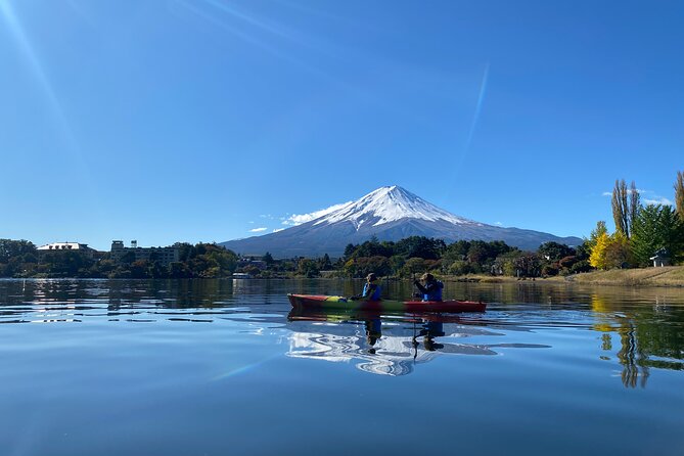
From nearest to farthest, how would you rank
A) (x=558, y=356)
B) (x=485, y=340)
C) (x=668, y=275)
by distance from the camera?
(x=558, y=356), (x=485, y=340), (x=668, y=275)

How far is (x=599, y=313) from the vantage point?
22.9m

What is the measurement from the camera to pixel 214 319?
2027cm

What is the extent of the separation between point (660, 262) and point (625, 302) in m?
48.4

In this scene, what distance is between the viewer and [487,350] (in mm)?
12461

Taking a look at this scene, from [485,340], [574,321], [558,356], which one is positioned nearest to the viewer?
[558,356]

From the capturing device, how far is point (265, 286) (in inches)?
2677

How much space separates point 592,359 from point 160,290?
46.3 m

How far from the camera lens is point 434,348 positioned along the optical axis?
1266cm

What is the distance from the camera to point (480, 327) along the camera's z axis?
57.7 ft

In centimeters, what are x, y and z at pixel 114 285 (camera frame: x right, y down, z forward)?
(-3102, 786, 6688)

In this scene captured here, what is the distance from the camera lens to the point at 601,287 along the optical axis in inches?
2320

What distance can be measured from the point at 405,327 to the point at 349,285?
5818 centimetres

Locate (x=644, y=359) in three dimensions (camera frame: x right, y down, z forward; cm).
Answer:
(668, 290, 1084)

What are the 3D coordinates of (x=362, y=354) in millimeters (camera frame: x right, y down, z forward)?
(479, 2956, 11508)

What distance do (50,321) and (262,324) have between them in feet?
28.4

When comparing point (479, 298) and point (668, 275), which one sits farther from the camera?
point (668, 275)

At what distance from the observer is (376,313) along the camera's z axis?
21891 mm

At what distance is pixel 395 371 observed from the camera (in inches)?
379

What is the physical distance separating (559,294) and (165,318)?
33.4m

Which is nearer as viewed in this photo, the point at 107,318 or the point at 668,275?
the point at 107,318

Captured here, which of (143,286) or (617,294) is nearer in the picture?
(617,294)

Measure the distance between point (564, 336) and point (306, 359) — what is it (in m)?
8.59
